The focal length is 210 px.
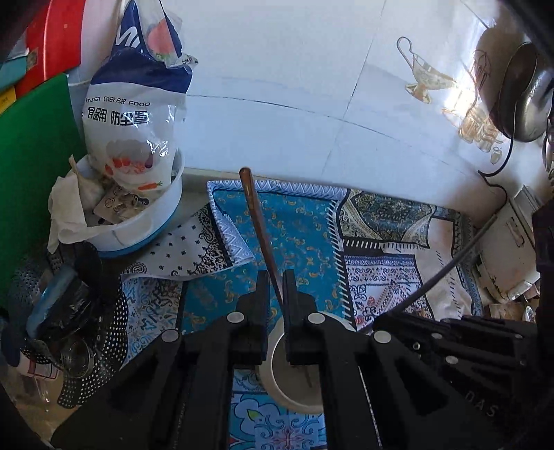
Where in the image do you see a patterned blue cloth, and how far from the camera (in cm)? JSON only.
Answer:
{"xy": [305, 225], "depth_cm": 35.9}

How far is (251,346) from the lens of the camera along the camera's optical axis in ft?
0.220

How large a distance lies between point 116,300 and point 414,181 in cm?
49.6

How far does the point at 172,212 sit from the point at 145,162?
0.261 feet

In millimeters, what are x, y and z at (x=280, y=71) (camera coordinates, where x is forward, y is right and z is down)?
(218, 4, -191)

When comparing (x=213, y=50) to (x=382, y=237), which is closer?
(x=213, y=50)

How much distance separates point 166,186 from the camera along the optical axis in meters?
0.217

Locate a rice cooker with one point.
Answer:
(512,249)

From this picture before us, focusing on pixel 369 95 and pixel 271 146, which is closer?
pixel 369 95

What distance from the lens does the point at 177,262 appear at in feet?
0.825

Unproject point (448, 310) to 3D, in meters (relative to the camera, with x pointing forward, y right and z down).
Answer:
(0.294, 0.339, 0.173)

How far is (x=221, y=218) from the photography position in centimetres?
28.9

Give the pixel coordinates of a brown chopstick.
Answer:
[257, 222]

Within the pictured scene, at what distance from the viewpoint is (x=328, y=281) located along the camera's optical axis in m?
0.298

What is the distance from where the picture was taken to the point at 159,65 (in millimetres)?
115

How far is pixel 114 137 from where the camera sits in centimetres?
15.6

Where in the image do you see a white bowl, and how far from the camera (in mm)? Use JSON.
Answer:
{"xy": [139, 222], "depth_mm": 182}

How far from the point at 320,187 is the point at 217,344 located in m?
0.307

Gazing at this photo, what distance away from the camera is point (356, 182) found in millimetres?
354

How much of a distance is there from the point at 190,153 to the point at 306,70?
21.4 cm

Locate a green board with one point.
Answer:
[31, 173]

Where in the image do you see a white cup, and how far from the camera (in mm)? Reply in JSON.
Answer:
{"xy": [294, 381], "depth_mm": 141}

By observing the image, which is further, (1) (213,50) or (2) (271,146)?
(2) (271,146)
